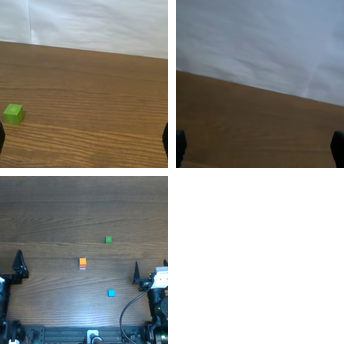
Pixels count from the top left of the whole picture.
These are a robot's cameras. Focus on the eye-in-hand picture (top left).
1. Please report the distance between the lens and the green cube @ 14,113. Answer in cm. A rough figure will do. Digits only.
29
